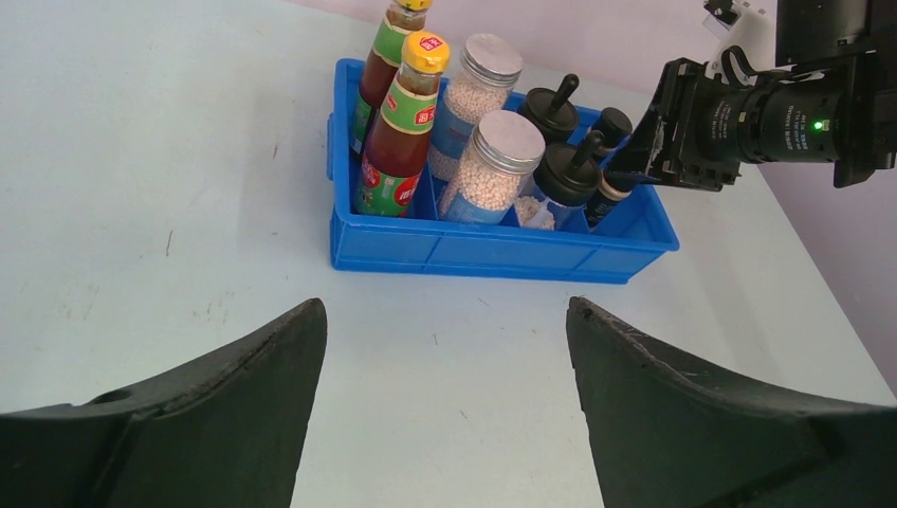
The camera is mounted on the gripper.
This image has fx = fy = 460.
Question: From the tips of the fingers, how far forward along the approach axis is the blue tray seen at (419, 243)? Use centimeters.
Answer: approx. 17.8 centimeters

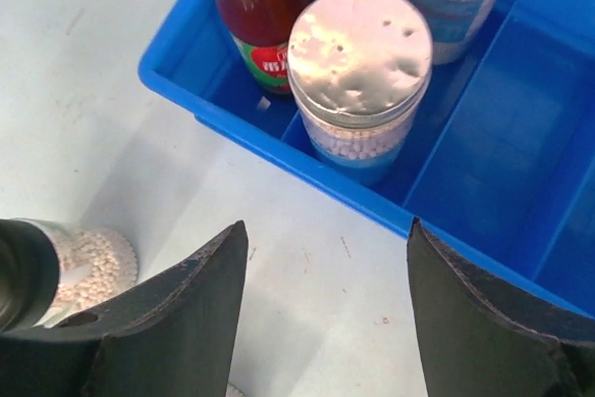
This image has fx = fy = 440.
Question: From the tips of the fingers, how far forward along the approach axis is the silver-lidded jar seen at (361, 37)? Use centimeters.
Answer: approx. 7.2 centimeters

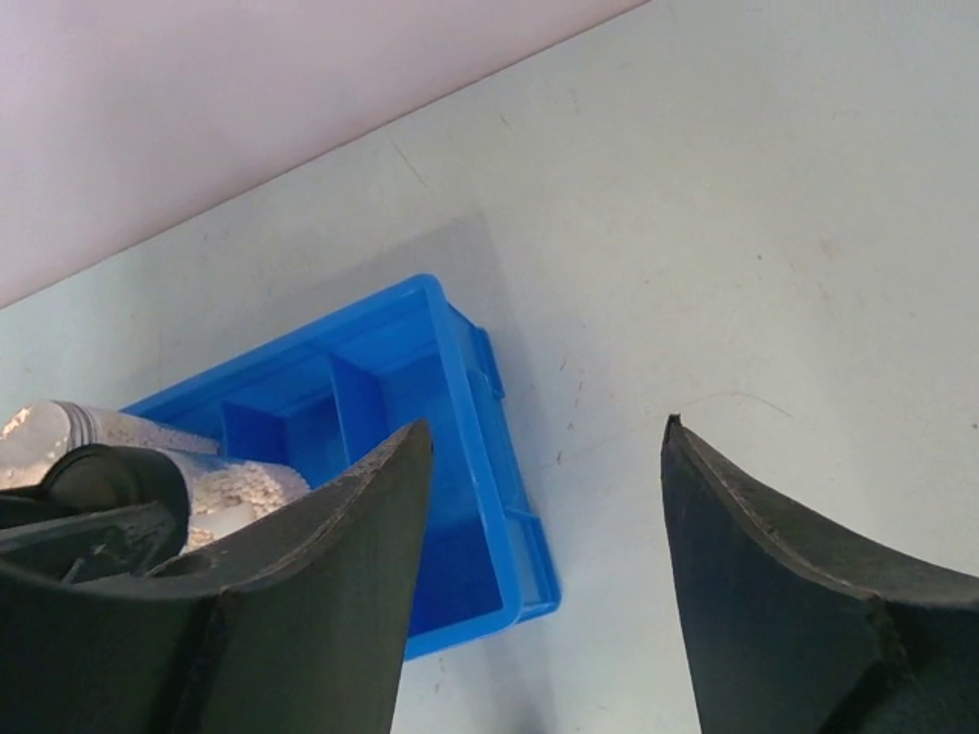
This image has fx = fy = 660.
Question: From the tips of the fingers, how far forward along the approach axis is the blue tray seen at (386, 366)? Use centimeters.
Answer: approx. 20.2 centimeters

